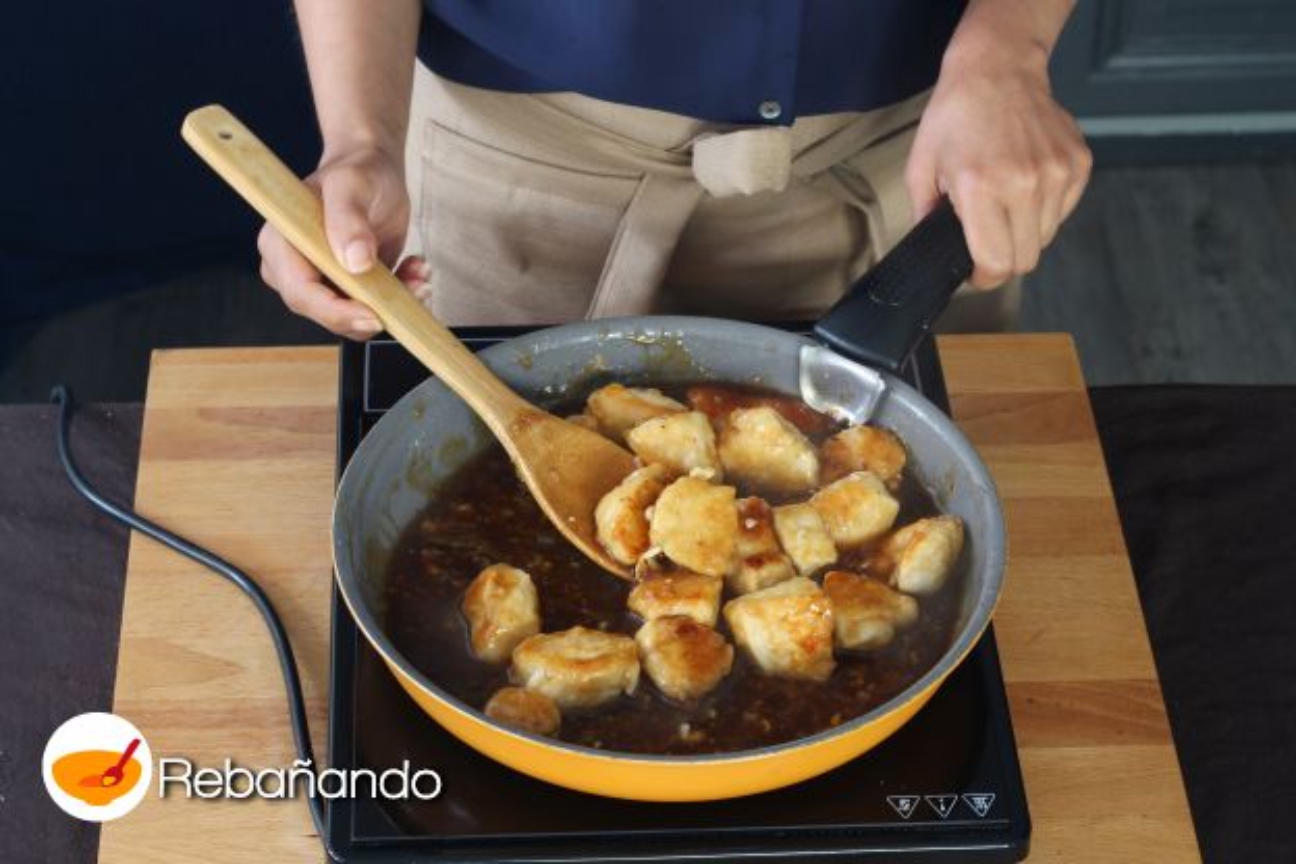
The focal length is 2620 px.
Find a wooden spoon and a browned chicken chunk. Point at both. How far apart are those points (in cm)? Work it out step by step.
Wooden spoon: at (509, 418), depth ≈ 111.1 cm
Browned chicken chunk: at (578, 665), depth ≈ 102.8 cm
Offset in the image plane ≈ 10.2 cm
Depth offset = 111.1 - 102.8 = 8.3 cm
Total distance = sqrt(offset in the image plane^2 + depth offset^2) = sqrt(10.2^2 + 8.3^2) = 13.2 cm
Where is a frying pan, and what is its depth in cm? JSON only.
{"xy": [688, 358], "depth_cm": 117.3}
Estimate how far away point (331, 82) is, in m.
1.189
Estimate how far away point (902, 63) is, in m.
1.246
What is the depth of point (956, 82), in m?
1.184
